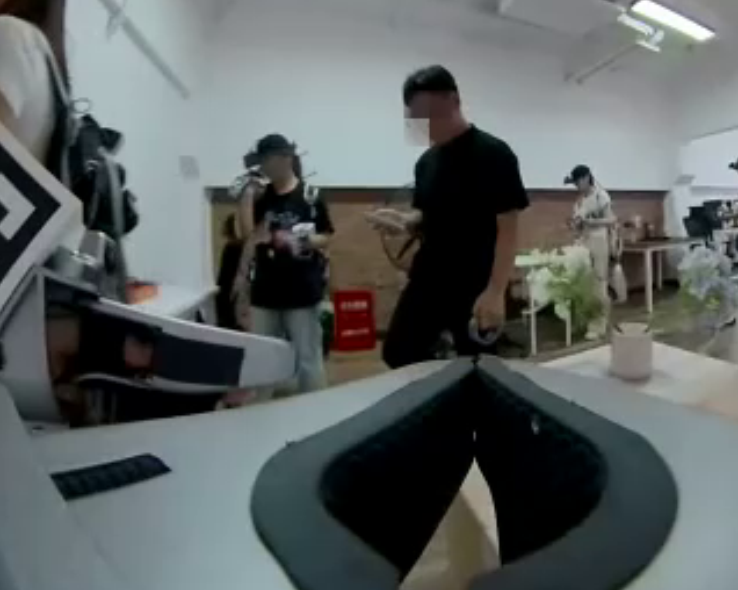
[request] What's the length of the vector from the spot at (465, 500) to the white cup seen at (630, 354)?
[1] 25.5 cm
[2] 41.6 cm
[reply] 2
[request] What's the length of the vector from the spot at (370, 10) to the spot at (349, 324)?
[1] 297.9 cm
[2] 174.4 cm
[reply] 1
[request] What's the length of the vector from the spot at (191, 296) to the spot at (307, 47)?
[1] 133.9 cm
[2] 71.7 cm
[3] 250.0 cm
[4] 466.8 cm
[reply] 3
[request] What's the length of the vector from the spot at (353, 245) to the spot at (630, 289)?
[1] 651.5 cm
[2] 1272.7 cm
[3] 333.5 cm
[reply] 3
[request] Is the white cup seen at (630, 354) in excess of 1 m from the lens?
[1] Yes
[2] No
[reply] 2
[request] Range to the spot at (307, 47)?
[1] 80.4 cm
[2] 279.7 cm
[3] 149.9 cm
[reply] 2
